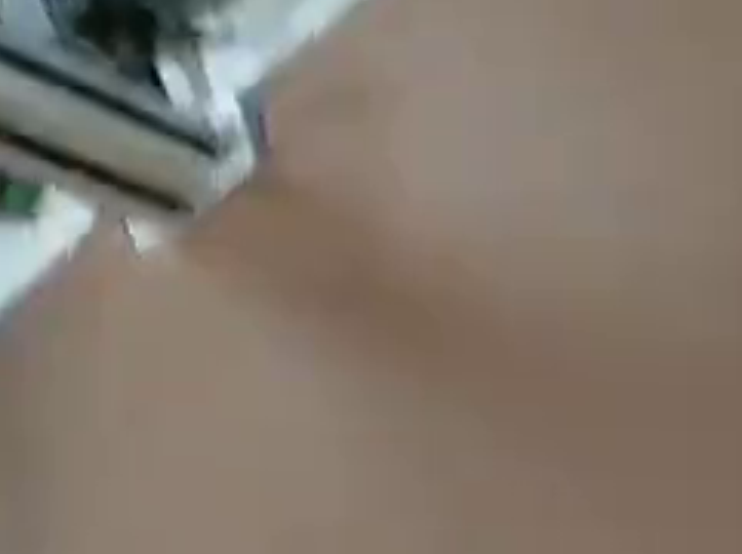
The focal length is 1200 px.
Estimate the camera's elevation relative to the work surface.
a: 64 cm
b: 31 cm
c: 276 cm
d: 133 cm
b
